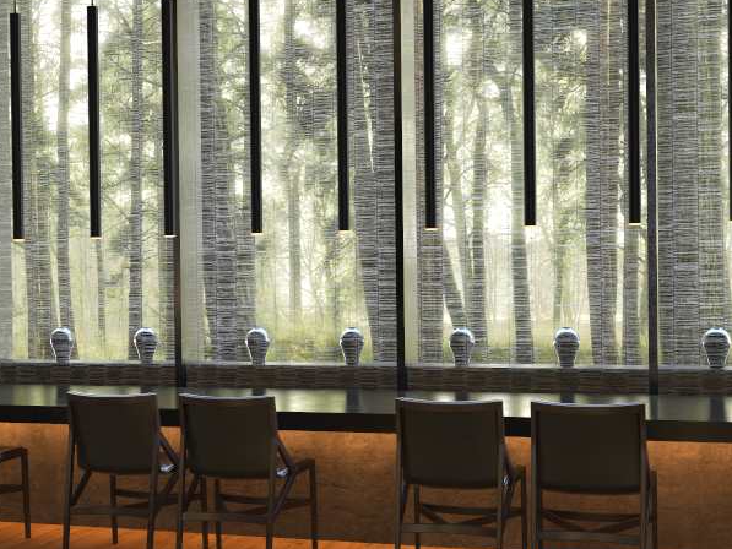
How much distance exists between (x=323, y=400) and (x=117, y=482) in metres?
1.22

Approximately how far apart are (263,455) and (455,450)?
882 millimetres

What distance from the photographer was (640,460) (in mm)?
4348

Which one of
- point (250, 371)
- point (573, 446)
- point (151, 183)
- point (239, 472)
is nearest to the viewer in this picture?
point (573, 446)

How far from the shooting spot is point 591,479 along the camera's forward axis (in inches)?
175

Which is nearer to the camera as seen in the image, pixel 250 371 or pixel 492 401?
pixel 492 401

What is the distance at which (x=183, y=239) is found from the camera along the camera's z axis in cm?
712

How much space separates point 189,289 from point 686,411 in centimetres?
346

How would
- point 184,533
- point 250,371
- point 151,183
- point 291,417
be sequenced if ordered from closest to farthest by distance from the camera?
1. point 291,417
2. point 184,533
3. point 250,371
4. point 151,183

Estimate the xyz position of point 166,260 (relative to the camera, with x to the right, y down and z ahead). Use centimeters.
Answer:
(-394, -27, 2140)

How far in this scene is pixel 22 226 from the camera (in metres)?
6.07

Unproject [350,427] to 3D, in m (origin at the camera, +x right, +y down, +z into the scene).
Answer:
(-0.08, 0.73, 5.14)

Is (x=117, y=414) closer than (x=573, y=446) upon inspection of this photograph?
No

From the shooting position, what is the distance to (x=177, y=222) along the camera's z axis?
7077 millimetres

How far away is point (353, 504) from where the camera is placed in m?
5.49

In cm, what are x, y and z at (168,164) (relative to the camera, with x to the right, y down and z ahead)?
(-105, -58, 579)

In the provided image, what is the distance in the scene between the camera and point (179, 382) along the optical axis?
7.07 meters

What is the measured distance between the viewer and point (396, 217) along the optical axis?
667 cm

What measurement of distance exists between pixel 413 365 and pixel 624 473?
7.97 feet

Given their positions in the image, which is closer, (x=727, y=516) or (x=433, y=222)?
(x=727, y=516)

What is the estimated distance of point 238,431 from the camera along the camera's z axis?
15.9 feet

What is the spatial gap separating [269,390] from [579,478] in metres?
2.32

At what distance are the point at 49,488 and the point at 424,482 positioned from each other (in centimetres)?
242
